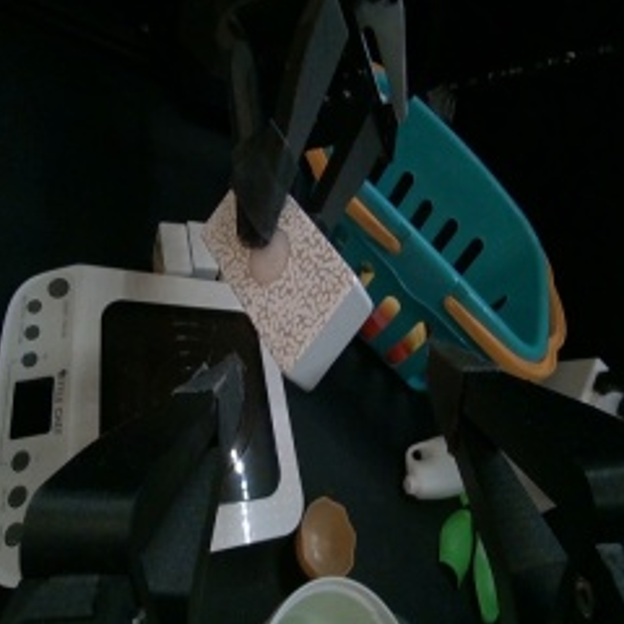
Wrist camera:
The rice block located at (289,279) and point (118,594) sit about 10.4cm from each other.
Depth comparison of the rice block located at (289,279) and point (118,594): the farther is the rice block located at (289,279).
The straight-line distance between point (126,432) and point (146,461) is 1.3cm.
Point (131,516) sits 7.0cm from the camera.
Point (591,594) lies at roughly 7.2cm from the camera.
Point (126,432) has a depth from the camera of 9.2cm.
